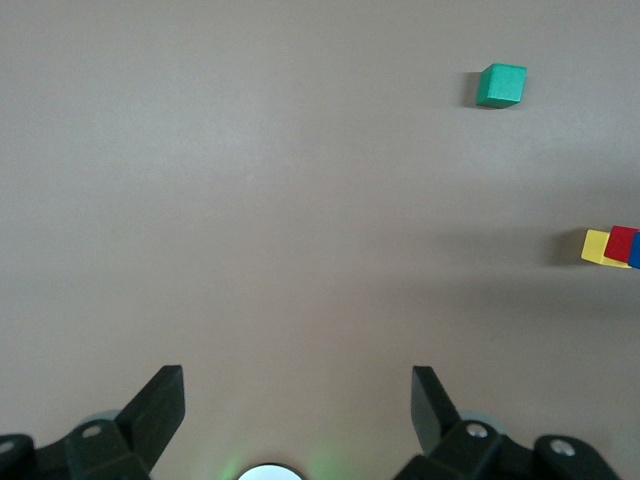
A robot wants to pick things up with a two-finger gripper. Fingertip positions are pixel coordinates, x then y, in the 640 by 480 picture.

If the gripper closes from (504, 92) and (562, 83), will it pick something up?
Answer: No

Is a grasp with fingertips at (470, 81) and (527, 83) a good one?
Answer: Yes

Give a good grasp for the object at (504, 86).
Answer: [[468, 92], [526, 85]]

